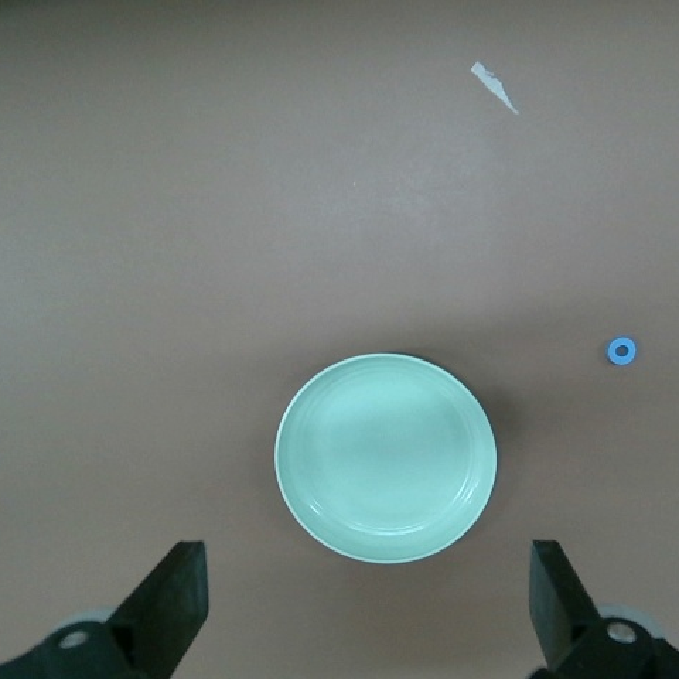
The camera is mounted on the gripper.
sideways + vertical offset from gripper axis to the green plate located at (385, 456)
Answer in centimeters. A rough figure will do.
1 to the left / 7 down

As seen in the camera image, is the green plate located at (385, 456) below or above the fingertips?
Above

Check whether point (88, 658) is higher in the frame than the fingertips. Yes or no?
No

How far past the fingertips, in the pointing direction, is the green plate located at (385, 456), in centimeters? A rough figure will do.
34

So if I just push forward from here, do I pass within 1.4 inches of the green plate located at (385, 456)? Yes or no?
No

